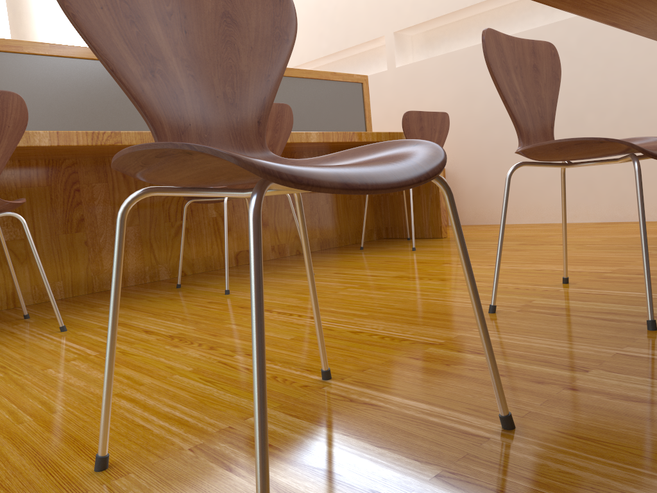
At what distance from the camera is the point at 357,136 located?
9.16 ft

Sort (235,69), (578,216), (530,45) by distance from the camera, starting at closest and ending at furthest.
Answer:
(235,69), (530,45), (578,216)

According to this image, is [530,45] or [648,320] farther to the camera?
[530,45]

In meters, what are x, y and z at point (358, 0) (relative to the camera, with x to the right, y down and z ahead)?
(0.24, -1.94, 4.49)

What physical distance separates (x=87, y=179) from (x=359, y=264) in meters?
1.20

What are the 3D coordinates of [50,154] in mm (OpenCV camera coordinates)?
(-1011, -335, 2068)

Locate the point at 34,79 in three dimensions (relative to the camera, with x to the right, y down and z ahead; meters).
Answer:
(-1.16, -0.66, 2.25)

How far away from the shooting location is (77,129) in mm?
2365

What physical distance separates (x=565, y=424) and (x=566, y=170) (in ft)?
9.94

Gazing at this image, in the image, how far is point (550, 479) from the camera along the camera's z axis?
63cm

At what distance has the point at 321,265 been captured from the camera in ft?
8.49

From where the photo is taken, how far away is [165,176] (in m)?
0.62

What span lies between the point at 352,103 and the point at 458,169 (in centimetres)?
101

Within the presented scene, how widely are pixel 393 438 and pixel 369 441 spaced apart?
0.03m

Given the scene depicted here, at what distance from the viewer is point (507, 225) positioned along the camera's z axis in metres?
3.71

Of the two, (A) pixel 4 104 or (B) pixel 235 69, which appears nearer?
(B) pixel 235 69

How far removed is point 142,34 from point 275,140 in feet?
4.70

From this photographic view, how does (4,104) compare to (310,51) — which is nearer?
(4,104)

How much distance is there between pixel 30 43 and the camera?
2.23 m

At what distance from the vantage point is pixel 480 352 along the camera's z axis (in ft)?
3.61

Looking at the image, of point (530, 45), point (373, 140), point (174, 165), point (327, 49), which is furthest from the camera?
point (327, 49)

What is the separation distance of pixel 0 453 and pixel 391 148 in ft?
2.36

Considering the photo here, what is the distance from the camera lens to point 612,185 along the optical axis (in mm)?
3293
